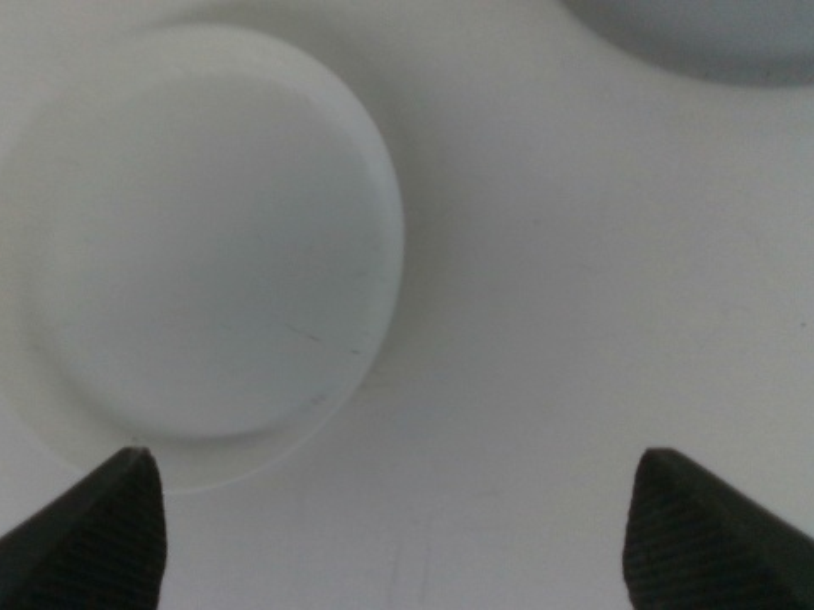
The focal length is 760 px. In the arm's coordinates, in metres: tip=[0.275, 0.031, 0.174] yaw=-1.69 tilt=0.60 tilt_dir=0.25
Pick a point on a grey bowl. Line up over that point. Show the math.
Grey bowl: at (735, 34)
Where the gripper would land: (481, 486)
Offset right in the picture ~ 0.097 m
Offset up in the picture ~ 0.160 m
Picture right, in the arm's axes = (cos(yaw), sin(yaw)) = (cos(-1.69), sin(-1.69)) = (-0.119, -0.993)
Picture up, in the arm's axes = (-sin(yaw), cos(yaw)) = (0.993, -0.119)
Move = offset right * picture right + offset up * picture up = 0.097 * (-0.119, -0.993) + 0.160 * (0.993, -0.119) = (0.147, -0.115) m
Target = tip + move = (0.275, 0.031) + (0.147, -0.115) = (0.422, -0.084) m
Length of the move = sqrt(0.147**2 + (-0.115)**2) = 0.187 m
Already lined up (within 0.02 m)? 0.187 >= 0.02, so no
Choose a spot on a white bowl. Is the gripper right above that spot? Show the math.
White bowl: at (192, 255)
Where the gripper would land: (481, 486)
Offset right in the picture ~ -0.115 m
Offset up in the picture ~ 0.093 m
Picture right, in the arm's axes = (cos(yaw), sin(yaw)) = (cos(-1.69), sin(-1.69)) = (-0.119, -0.993)
Picture up, in the arm's axes = (-sin(yaw), cos(yaw)) = (0.993, -0.119)
Move = offset right * picture right + offset up * picture up = -0.115 * (-0.119, -0.993) + 0.093 * (0.993, -0.119) = (0.106, 0.103) m
Target = tip + move = (0.275, 0.031) + (0.106, 0.103) = (0.381, 0.134) m
Length of the move = sqrt(0.106**2 + 0.103**2) = 0.148 m
Lined up (within 0.02 m)? 0.148 >= 0.02, so no
